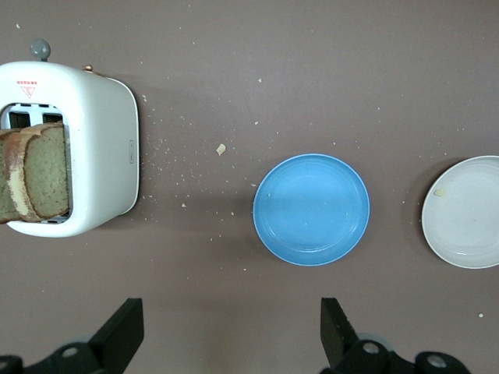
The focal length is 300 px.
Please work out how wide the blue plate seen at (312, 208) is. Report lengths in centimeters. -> 19.9 cm, roughly.
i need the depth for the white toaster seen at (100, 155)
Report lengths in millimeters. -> Around 395 mm.
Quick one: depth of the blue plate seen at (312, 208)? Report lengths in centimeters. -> It's about 53.3 cm away.
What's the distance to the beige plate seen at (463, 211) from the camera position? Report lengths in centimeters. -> 52.1 cm or so.
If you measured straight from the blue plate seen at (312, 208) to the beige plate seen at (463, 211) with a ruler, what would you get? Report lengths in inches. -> It's about 10.3 in.
